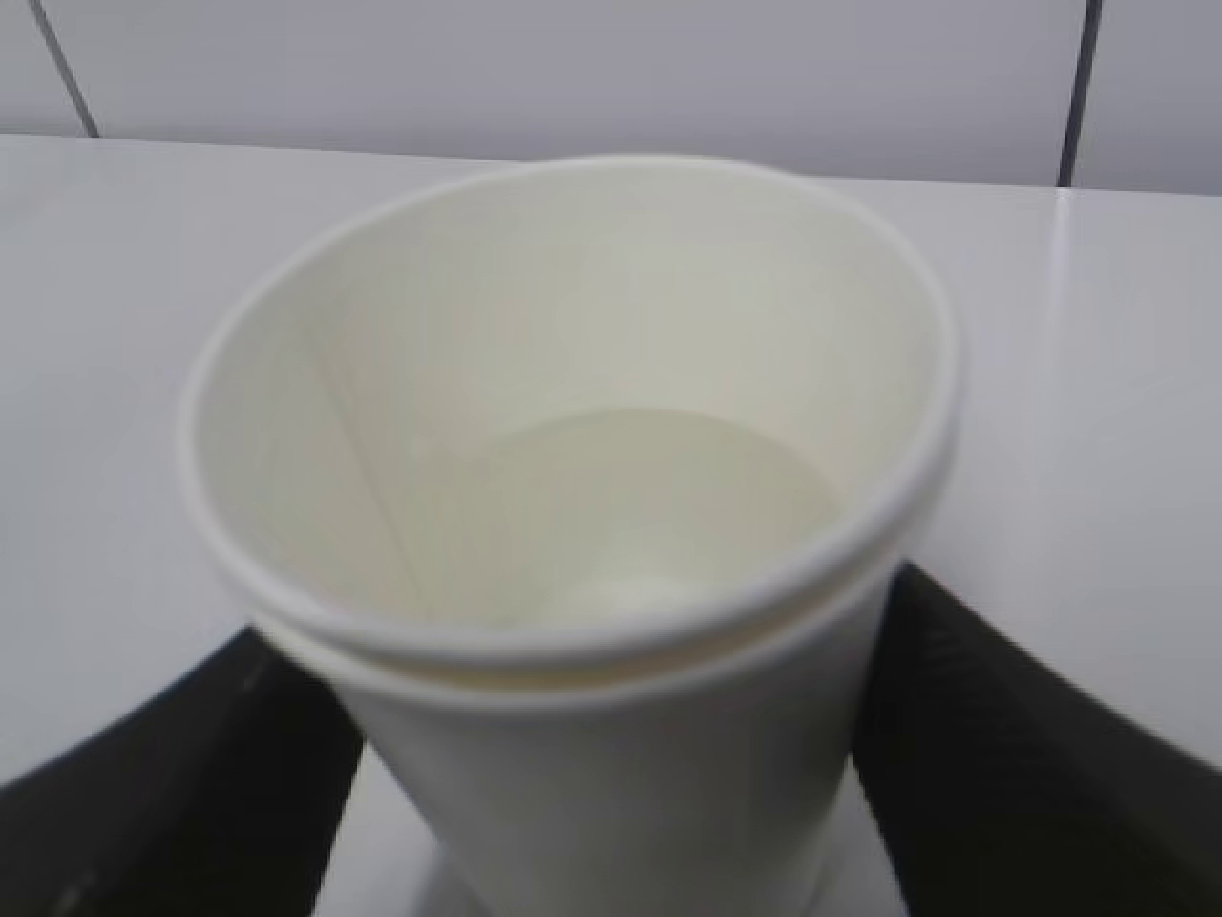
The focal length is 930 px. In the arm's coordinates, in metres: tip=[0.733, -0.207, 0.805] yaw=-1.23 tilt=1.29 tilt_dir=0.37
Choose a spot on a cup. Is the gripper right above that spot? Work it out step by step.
Cup: at (575, 480)
Where the gripper would land: (630, 781)
Error right in the picture ≈ -0.003 m
Error up in the picture ≈ 0.021 m
Picture right, in the arm's axes = (cos(yaw), sin(yaw)) = (cos(-1.23), sin(-1.23)) = (0.334, -0.942)
Picture up, in the arm's axes = (-sin(yaw), cos(yaw)) = (0.942, 0.334)
Move = error right × picture right + error up × picture up = -0.003 × (0.334, -0.942) + 0.021 × (0.942, 0.334) = (0.019, 0.010) m
New position = tip + move = (0.733, -0.207) + (0.019, 0.010) = (0.752, -0.197) m
Length of the move = √(0.019² + 0.010²) = 0.021 m
Lined up (within 0.02 m)? 0.021 ≥ 0.02, so no
